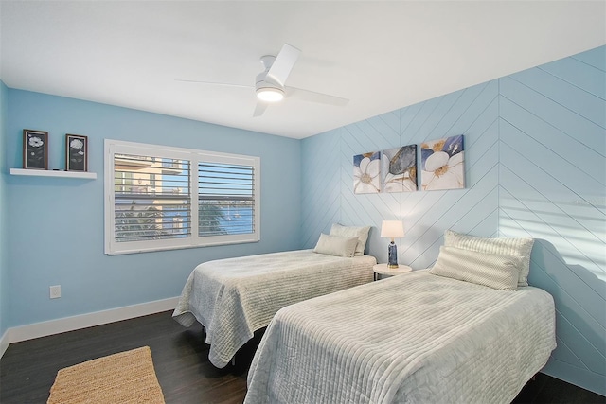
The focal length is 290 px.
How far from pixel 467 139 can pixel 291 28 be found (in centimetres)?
203

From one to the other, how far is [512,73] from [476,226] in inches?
55.1

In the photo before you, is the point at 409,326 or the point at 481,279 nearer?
the point at 409,326

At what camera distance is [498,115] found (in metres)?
2.61

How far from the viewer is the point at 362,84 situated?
2.71 metres

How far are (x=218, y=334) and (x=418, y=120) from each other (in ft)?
9.68

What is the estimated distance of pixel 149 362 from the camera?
236 centimetres

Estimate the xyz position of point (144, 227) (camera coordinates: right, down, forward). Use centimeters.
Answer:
(-191, 31, 345)

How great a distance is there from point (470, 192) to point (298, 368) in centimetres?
232

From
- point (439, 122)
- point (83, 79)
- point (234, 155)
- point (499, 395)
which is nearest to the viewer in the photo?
point (499, 395)

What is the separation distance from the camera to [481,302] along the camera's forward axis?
190 cm

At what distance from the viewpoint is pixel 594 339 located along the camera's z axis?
211 centimetres

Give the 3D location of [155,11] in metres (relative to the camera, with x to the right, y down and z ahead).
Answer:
(-0.87, -1.13, 1.70)

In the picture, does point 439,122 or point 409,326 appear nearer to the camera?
point 409,326

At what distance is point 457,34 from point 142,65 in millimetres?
2384

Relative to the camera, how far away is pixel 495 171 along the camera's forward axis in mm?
2633

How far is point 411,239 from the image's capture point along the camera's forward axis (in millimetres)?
3307

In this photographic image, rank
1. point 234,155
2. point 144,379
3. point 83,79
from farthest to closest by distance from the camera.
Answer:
point 234,155 > point 83,79 > point 144,379

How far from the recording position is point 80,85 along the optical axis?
2.71 m

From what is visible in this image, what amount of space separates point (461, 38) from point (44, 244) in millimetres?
4125

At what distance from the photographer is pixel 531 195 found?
2418 millimetres

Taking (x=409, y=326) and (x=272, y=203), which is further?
(x=272, y=203)

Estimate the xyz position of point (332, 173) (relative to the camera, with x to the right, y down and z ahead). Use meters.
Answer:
(0.45, -0.43, 4.32)
